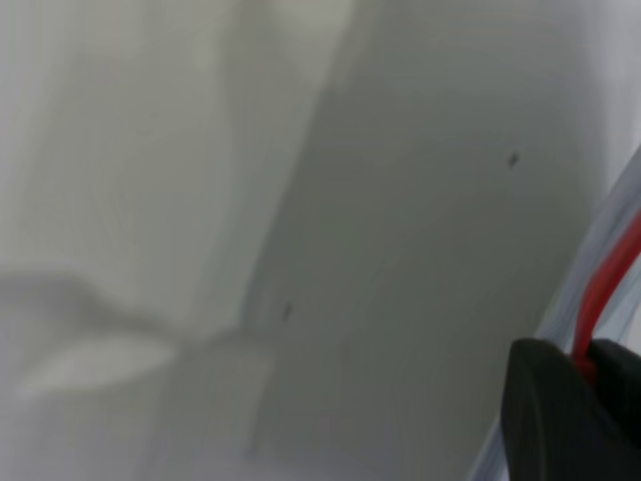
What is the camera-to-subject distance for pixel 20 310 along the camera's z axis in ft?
0.567

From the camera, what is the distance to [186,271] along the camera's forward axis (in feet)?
0.650

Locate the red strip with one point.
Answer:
(605, 291)

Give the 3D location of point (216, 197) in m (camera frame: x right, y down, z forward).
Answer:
(-0.036, -0.016, 0.199)

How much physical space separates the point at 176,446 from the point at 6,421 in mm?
50

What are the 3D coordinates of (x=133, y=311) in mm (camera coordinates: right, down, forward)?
(-59, 19, 189)

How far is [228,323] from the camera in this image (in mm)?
206

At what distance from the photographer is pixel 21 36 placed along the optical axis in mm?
176

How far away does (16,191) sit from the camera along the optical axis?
0.579 ft

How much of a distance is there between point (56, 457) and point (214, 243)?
78 mm

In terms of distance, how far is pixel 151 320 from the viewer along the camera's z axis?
0.192 meters

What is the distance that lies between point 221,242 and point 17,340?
0.066 metres

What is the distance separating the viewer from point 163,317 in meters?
0.194

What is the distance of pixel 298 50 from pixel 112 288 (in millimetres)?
103

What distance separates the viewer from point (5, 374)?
0.562 ft
